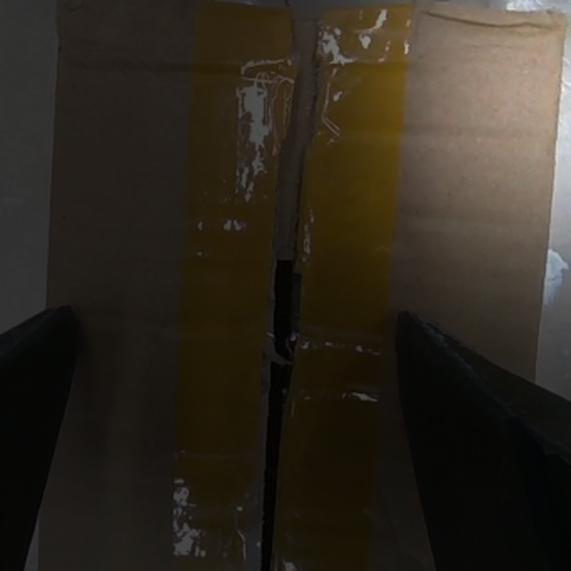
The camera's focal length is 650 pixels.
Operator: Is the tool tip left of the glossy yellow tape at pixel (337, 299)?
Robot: Yes.
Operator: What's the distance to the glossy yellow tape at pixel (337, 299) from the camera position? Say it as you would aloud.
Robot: Fourteen centimetres.
